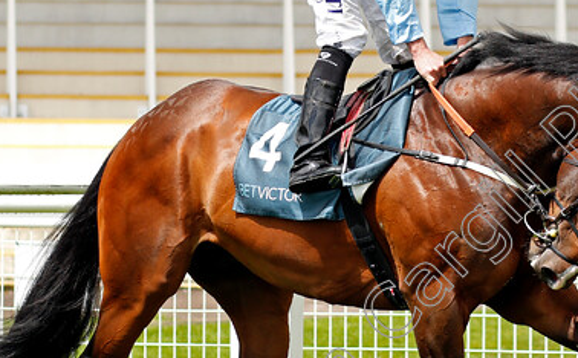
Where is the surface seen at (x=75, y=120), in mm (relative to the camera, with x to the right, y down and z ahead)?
(-1708, -472, 25049)

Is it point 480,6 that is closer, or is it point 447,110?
point 447,110

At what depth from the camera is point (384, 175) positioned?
8.21 metres

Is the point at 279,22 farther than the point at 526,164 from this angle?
Yes

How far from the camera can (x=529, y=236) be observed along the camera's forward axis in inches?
317

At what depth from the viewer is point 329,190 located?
842 cm

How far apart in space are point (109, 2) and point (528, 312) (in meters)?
20.9

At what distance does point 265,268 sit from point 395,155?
2.56 ft

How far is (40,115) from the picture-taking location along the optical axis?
25966 mm

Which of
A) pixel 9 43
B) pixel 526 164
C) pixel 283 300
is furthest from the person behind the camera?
pixel 9 43

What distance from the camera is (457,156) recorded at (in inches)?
320

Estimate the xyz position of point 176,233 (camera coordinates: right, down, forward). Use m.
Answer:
(-0.33, 0.16, 9.09)

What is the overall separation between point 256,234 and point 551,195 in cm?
107

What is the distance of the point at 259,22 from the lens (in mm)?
28701

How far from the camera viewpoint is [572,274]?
25.3 feet

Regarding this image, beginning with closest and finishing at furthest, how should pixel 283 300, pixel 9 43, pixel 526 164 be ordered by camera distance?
pixel 526 164, pixel 283 300, pixel 9 43

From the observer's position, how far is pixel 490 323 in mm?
11728

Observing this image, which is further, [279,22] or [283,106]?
[279,22]

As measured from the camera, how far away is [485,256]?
26.0 feet

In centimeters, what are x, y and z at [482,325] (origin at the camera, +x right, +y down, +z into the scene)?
(67, 51, 1086)

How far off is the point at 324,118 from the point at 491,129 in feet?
1.67

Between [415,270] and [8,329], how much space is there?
2020 millimetres

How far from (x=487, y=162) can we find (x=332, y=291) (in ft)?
2.70
